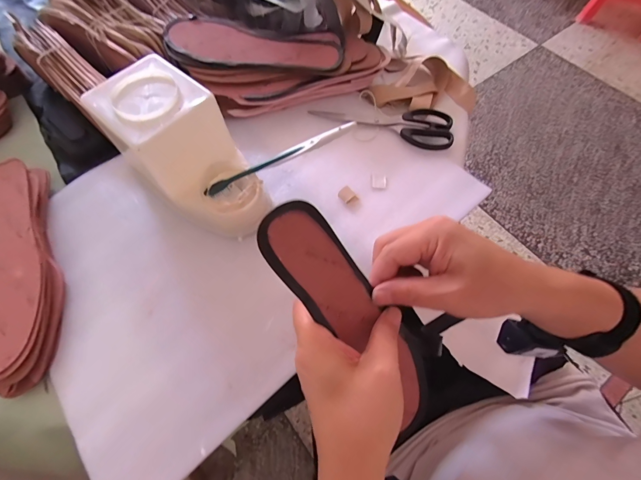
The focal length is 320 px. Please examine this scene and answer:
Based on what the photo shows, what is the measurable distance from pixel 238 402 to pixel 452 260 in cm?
23.2

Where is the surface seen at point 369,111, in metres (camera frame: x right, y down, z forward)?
(0.072, -0.189, 0.463)

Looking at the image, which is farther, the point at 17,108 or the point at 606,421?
the point at 17,108

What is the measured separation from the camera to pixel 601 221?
1.149 m

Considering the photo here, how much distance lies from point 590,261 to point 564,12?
1.409 meters

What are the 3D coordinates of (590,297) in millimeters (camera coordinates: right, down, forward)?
(216, 46, 254)

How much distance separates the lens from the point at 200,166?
1.122ft

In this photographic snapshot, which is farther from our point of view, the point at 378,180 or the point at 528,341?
the point at 378,180

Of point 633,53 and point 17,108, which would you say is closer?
point 17,108

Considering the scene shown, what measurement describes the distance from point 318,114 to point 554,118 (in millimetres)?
1390

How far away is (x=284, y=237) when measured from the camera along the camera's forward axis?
233mm

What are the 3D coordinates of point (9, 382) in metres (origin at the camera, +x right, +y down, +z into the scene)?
(-0.301, 0.138, 0.307)

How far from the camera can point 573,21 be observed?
1647 mm

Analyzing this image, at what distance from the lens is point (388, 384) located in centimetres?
22.2

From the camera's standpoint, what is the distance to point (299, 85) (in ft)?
1.469

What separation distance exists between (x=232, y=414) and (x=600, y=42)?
223.1cm

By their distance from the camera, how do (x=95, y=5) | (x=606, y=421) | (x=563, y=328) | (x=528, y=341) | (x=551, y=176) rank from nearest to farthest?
(x=563, y=328), (x=528, y=341), (x=606, y=421), (x=95, y=5), (x=551, y=176)

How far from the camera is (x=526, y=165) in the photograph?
1264 mm

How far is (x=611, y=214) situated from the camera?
1.161 metres

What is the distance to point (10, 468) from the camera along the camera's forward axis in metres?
0.427

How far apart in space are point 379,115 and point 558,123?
4.350ft

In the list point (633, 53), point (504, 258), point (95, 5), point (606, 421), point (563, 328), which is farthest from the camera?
point (633, 53)

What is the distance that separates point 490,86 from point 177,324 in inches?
64.41
